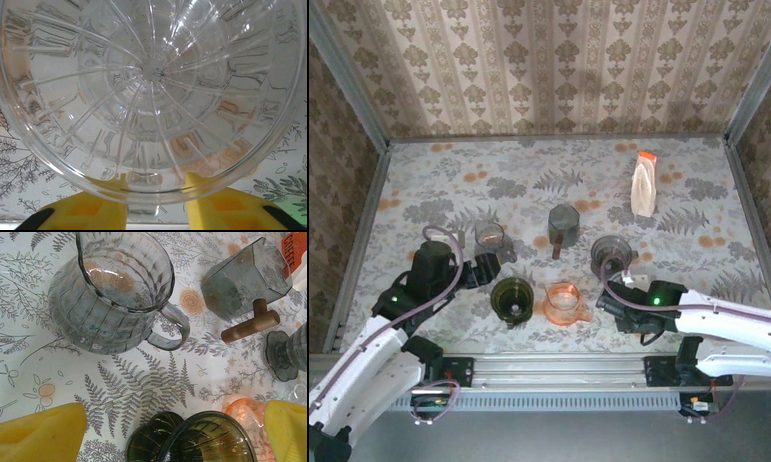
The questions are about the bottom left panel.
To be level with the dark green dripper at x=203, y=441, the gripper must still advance 0.07 metres.
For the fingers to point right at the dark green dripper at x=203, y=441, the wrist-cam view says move down.
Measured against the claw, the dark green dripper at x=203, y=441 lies right.
